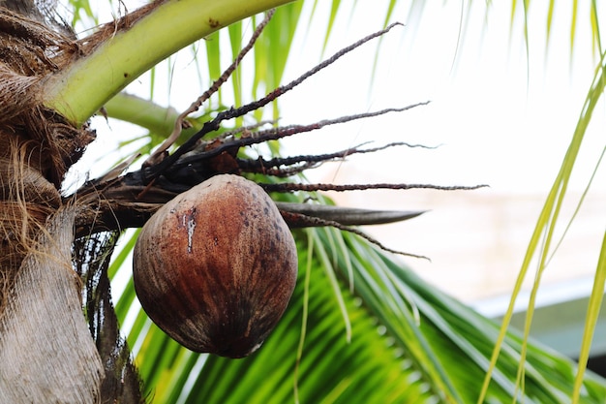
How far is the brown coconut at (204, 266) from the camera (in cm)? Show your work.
Opposite edges: (223, 174), (223, 357)
Actual span ≈ 20.2 cm
Span in pixels = 357 − 174 = 183 px
Focal length ≈ 1900 px
Depth = focal length × actual span / span in pixels = 1900 × 20.2 / 183 = 209.7 cm
